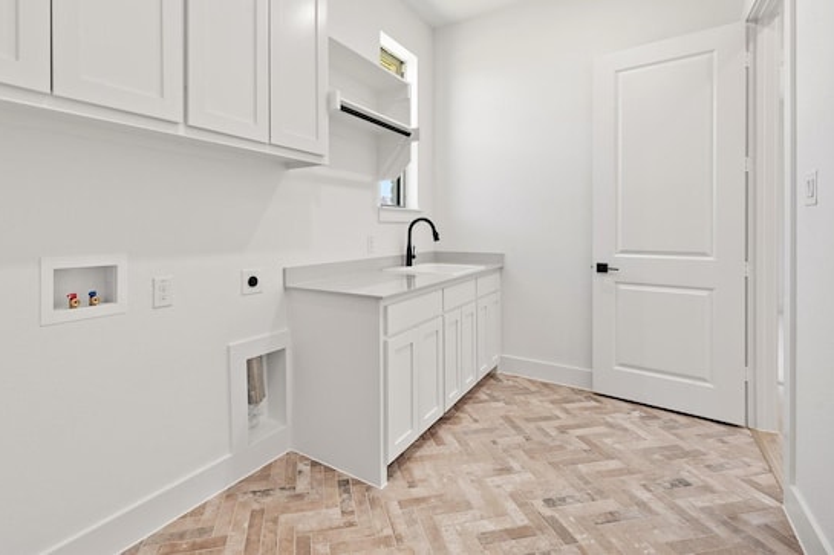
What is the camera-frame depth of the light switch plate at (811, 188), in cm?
149.9
